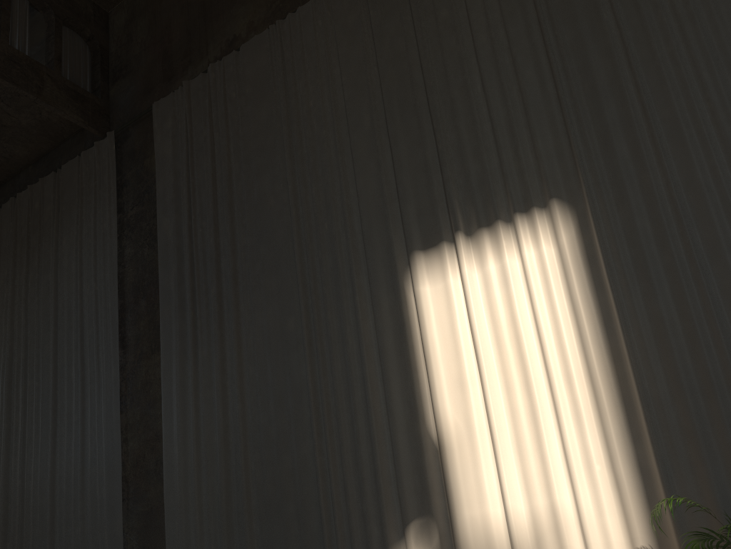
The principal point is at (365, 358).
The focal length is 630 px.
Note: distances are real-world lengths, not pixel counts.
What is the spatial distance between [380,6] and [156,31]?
4918 mm

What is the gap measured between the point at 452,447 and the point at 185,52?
8.09 m

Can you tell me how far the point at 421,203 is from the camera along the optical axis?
23.4 ft

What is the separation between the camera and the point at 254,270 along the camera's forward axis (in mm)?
8336

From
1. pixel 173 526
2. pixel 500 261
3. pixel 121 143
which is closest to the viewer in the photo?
pixel 500 261

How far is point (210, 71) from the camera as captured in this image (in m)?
9.55

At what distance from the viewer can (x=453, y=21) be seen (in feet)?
24.0

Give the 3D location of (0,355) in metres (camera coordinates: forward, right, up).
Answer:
(11.42, -6.65, 0.07)

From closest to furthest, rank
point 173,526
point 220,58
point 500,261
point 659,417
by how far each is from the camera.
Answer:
point 659,417 → point 500,261 → point 173,526 → point 220,58

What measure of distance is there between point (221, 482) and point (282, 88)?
5369 mm

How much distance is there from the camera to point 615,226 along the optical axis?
19.5ft

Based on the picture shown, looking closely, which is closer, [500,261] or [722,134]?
[722,134]

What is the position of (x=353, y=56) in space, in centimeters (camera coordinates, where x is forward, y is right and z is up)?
(810, -15, 391)

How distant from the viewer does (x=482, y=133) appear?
22.5 feet

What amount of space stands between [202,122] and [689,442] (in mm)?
7956

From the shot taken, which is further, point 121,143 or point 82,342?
point 121,143

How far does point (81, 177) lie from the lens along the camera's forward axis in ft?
36.2

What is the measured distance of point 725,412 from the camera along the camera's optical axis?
16.9ft

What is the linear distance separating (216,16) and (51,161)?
4.46 m

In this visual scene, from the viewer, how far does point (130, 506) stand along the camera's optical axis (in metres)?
9.07

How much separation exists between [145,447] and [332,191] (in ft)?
15.0

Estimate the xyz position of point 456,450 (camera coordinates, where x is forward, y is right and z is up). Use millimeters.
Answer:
(6371, 924, -926)

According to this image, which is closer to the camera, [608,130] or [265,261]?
[608,130]
